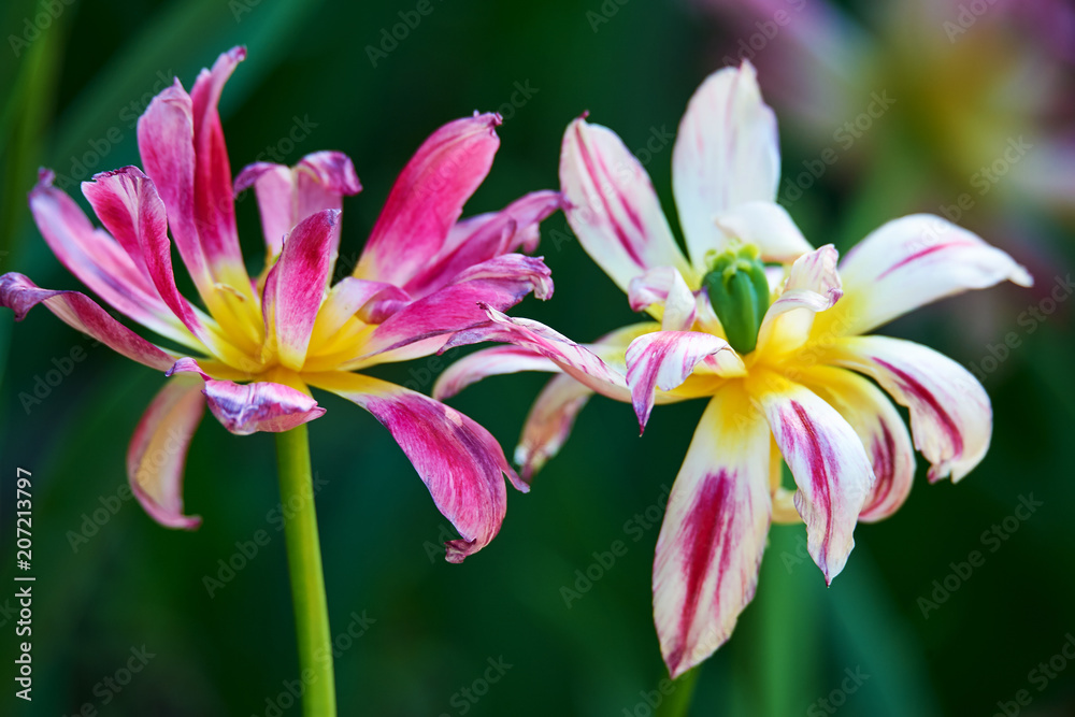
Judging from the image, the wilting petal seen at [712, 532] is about 5.2 cm long.
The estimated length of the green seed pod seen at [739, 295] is 2.0 cm.
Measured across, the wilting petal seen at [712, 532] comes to 1.8 cm.
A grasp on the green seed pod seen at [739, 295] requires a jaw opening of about 1.1 cm.
